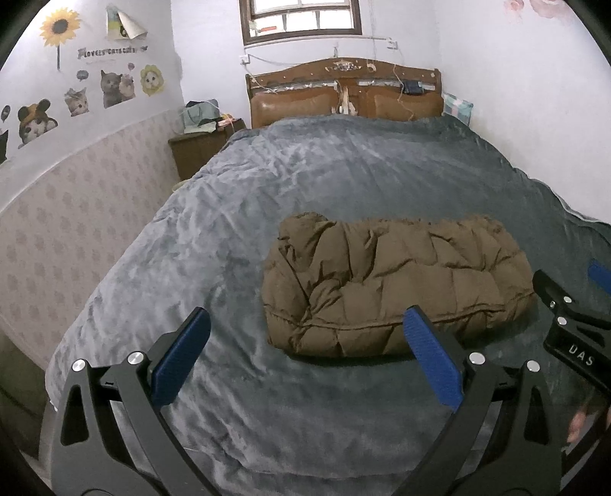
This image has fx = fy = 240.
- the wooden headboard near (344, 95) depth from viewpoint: 69.9 inches.
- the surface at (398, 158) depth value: 45.4 inches.
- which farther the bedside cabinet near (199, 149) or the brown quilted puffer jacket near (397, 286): The bedside cabinet.
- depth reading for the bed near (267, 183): 38.6 inches.
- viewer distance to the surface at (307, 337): 13.6 inches.
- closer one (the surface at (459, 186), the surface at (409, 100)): The surface at (459, 186).
